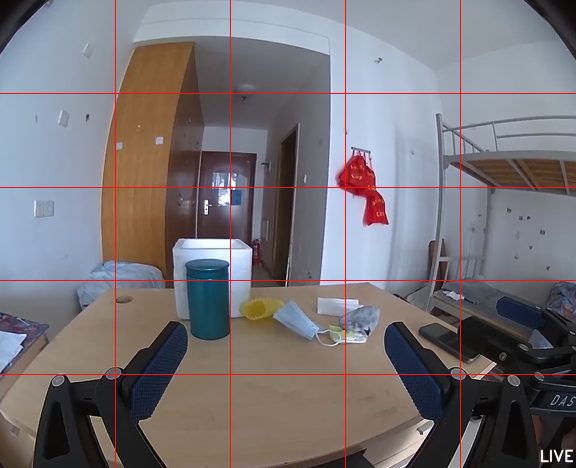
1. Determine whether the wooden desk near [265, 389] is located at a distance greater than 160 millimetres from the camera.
yes
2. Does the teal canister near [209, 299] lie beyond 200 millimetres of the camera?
yes
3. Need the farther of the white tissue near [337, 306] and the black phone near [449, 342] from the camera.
the white tissue
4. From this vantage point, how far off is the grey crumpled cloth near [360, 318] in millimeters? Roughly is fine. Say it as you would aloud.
four hundred sixty millimetres
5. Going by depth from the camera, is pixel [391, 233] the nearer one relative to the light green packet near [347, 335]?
no
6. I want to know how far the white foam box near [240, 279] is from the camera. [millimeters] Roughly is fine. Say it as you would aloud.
five hundred two millimetres
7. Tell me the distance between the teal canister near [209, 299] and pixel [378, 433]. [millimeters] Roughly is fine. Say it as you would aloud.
three hundred fifty-one millimetres
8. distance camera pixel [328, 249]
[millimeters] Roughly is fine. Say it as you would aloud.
one thousand nine hundred thirty-three millimetres
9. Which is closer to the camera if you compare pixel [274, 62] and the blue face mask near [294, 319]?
the blue face mask near [294, 319]
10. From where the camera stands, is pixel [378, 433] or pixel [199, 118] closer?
pixel [378, 433]
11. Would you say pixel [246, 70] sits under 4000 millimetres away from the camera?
yes
